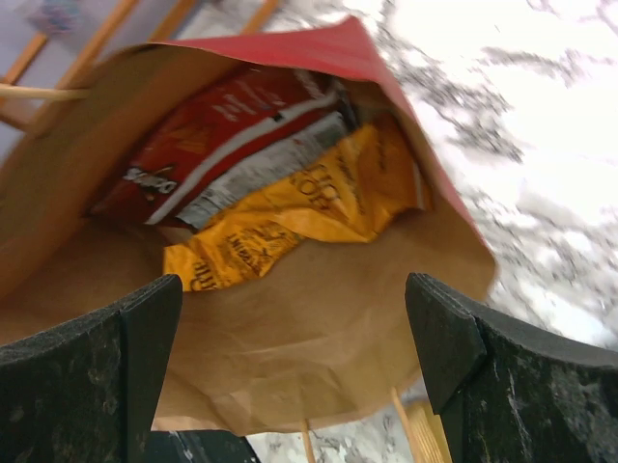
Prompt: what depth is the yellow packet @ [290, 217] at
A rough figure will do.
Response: 35 cm

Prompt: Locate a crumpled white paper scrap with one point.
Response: no crumpled white paper scrap in this image

